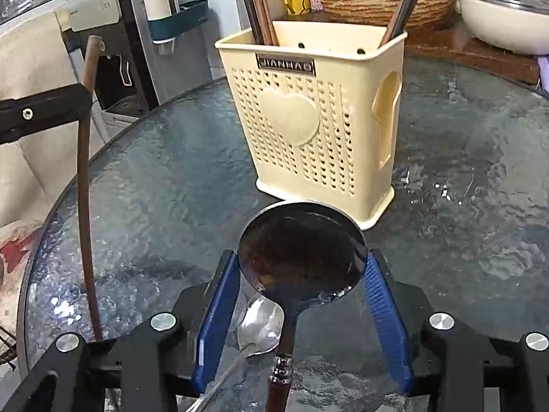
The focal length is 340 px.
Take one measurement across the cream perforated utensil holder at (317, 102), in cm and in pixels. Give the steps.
Physical size ≈ 13.6 cm
Edges: (240, 118), (397, 129)
Apparent size = √((397 − 240)² + (129 − 118)²) = 157 px
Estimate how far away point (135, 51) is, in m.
0.802
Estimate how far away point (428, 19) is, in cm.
71.6
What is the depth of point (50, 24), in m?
0.795
